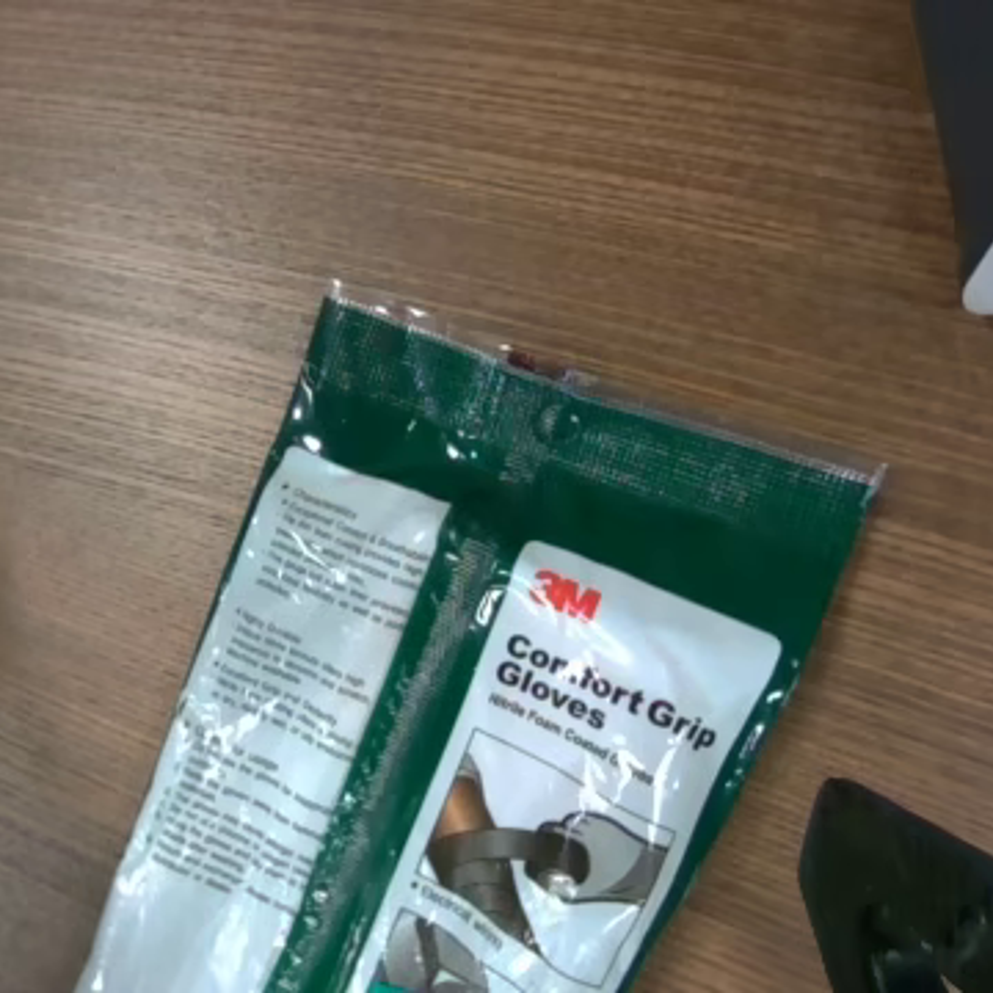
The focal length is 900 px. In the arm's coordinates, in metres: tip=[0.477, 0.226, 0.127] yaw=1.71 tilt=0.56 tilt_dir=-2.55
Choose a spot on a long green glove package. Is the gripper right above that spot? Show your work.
Long green glove package: pixel (530, 577)
Going straight down, the gripper lands at: (506, 680)
Offset right in the picture: about 0.005 m
Offset up in the picture: about 0.023 m
Picture right, in the arm's axes = (cos(yaw), sin(yaw)) = (cos(1.71), sin(1.71)) = (-0.139, 0.990)
Picture up, in the arm's axes = (-sin(yaw), cos(yaw)) = (-0.990, -0.139)
Move = offset right * picture right + offset up * picture up = 0.005 * (-0.139, 0.990) + 0.023 * (-0.990, -0.139) = (-0.023, 0.002) m
Target = tip + move = (0.477, 0.226) + (-0.023, 0.002) = (0.454, 0.228) m
Length of the move = sqrt((-0.023)^2 + 0.002^2) = 0.023 m
Lined up (within 0.02 m)? 0.023 >= 0.02, so no
